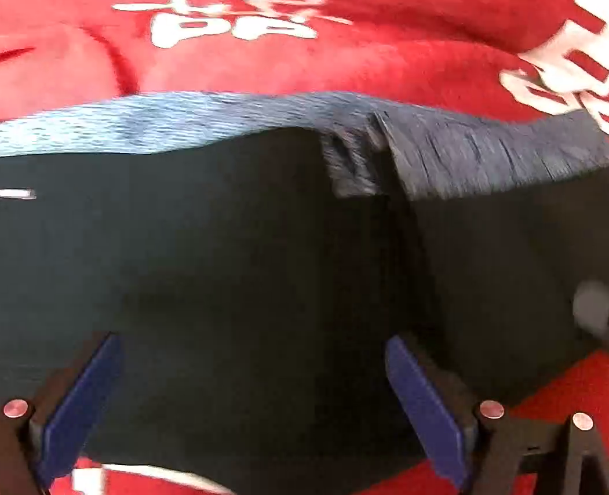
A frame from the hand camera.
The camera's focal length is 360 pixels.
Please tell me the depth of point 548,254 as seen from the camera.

20.0 cm

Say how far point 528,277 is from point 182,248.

20.0 cm

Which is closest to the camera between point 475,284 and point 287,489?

point 287,489

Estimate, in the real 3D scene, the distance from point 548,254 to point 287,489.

20.8 cm

